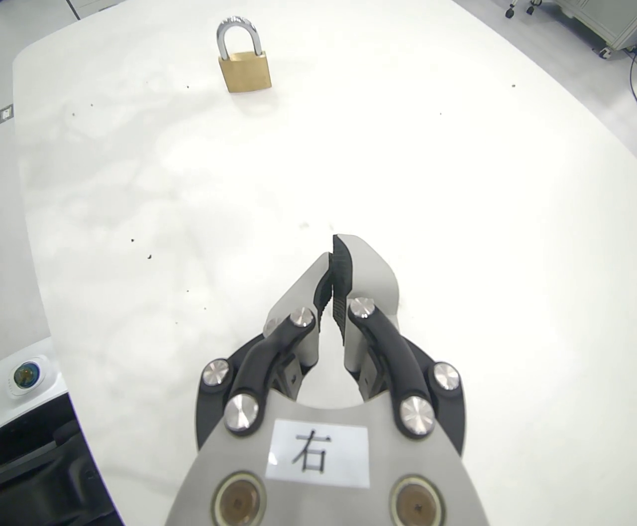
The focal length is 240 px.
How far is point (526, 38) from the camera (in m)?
1.667
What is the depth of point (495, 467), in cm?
13.9
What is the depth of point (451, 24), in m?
0.299
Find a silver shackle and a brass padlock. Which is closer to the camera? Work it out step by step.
Silver shackle: pixel (235, 21), depth ≈ 18.3 cm
Brass padlock: pixel (246, 71), depth ≈ 22.4 cm
Comparison: 18.3 < 22.4
Answer: silver shackle
